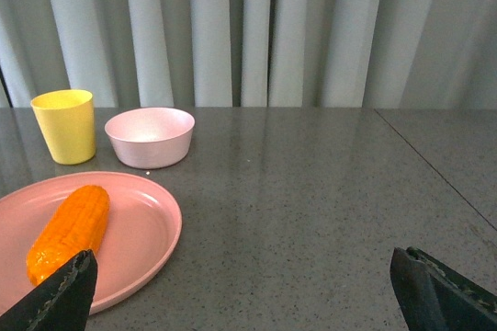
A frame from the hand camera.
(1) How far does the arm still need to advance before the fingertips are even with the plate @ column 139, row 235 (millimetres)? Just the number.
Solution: 202
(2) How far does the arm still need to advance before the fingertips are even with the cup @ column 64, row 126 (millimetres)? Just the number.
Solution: 352
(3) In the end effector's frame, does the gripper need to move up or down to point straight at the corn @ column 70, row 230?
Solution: down
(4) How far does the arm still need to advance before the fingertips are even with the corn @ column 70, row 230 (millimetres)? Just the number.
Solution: 158
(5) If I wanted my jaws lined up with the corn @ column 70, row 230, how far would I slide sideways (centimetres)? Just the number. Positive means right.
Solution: -11.6
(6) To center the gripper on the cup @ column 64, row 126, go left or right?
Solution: left
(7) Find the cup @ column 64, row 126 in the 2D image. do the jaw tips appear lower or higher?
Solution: Lower
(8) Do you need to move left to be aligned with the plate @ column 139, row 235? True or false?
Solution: True
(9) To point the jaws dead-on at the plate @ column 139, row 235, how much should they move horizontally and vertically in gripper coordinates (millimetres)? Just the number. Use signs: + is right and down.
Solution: (-71, 159)
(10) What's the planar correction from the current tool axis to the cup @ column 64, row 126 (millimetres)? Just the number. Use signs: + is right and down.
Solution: (-184, 107)
